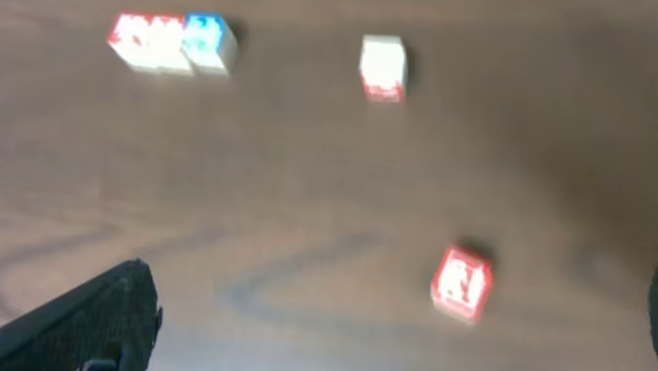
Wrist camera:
**Question:** Is the robot's tool lined up with the block near [385, 58], allowing 1 in of error? Return a boolean.
**Answer:** False

**Question:** What forward advance puts the fingertips level with the block near [385, 58]?
**Answer:** 11.8 in

